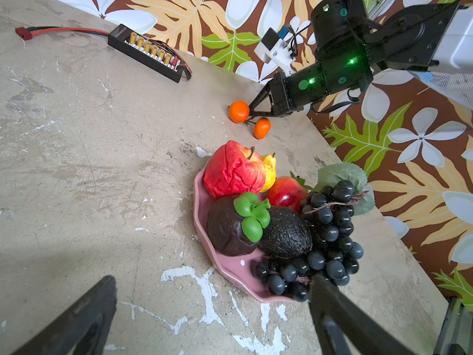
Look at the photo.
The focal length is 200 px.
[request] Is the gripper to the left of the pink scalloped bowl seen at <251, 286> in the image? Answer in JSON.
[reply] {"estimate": true}
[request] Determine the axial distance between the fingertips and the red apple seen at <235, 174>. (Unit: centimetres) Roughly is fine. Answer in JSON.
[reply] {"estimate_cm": 14}
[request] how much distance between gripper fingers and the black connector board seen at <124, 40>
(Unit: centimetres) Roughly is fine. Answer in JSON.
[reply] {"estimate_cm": 42}
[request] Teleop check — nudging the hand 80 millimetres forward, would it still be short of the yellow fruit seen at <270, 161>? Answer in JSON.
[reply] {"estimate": true}
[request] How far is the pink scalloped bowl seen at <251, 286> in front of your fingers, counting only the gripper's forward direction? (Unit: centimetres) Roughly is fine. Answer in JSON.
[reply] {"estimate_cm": 8}
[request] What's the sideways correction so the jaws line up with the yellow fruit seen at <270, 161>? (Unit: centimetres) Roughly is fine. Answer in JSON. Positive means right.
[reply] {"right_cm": 8}
